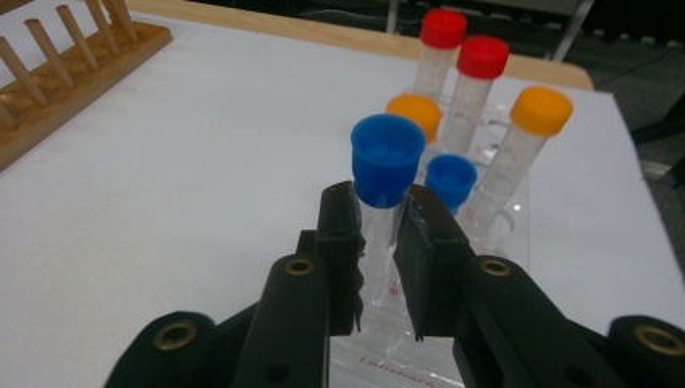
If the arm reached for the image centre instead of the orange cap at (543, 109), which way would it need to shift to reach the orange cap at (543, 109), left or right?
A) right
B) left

A)

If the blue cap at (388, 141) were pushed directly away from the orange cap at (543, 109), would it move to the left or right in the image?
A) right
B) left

B)

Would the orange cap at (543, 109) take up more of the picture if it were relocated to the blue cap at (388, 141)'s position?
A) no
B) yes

B)

